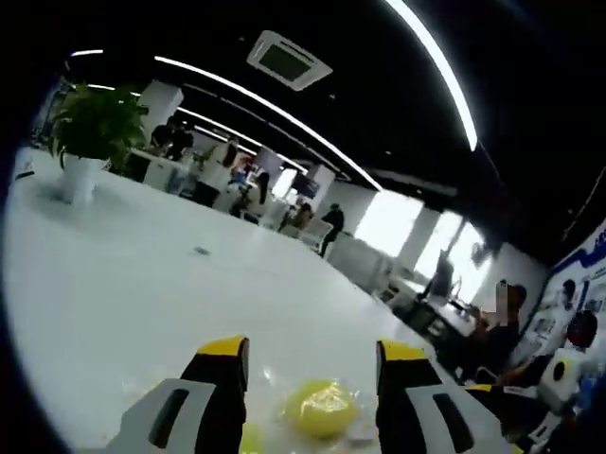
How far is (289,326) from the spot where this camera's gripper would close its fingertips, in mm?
270

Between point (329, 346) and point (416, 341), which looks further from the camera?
point (416, 341)

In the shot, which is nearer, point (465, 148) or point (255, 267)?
point (255, 267)

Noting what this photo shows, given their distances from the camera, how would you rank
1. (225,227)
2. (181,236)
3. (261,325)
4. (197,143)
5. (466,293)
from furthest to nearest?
(197,143) → (466,293) → (225,227) → (181,236) → (261,325)

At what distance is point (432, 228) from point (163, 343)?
5265 millimetres

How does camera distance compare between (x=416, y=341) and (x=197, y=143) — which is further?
(x=197, y=143)

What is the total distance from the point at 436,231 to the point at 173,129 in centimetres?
625.1

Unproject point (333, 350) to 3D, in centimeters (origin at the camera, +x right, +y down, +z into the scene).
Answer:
(4.0, 20.2, 35.4)

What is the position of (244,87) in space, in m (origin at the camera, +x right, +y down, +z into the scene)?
(-1.285, -3.002, 2.701)

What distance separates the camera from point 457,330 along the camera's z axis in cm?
57.5

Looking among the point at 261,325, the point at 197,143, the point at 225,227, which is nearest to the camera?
the point at 261,325

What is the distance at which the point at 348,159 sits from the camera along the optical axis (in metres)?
4.38

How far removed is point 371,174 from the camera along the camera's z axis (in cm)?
493.7

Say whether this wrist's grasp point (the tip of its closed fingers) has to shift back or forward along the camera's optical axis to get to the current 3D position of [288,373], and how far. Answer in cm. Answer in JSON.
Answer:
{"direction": "forward", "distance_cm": 12.4}

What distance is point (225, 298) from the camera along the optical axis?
1.141 feet

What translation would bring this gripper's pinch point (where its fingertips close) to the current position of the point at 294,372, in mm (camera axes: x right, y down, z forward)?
(-25, 135, 132)

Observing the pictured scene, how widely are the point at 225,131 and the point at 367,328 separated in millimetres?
6771

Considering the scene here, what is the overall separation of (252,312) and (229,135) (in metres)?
6.72

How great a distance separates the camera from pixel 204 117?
14.923 feet

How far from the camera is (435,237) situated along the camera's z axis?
425.0 centimetres

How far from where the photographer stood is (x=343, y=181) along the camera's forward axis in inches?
256.47

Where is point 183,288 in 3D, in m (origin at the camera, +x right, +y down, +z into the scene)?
(-0.230, 0.074, 0.296)

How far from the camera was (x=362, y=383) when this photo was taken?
0.28m

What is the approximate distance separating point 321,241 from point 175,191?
2477mm

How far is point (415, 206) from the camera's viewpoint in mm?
4764

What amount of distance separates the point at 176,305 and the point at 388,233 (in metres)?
5.37

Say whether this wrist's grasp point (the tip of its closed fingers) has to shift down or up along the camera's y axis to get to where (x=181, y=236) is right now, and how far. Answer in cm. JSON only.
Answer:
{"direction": "up", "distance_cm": 7.9}
